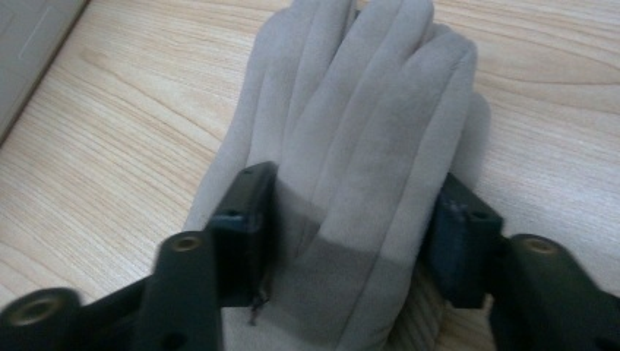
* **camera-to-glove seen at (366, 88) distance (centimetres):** 8.8
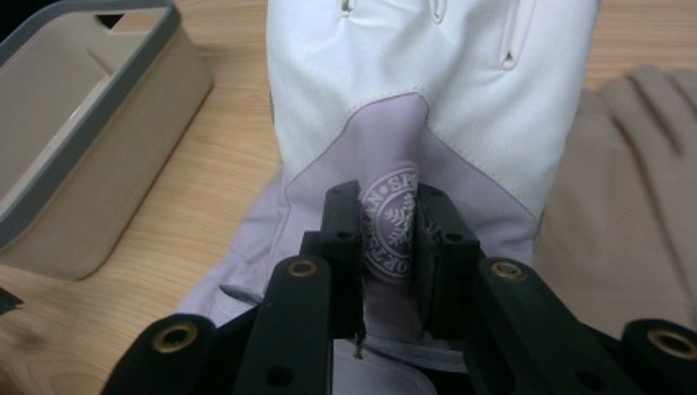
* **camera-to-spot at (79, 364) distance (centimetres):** 25.8
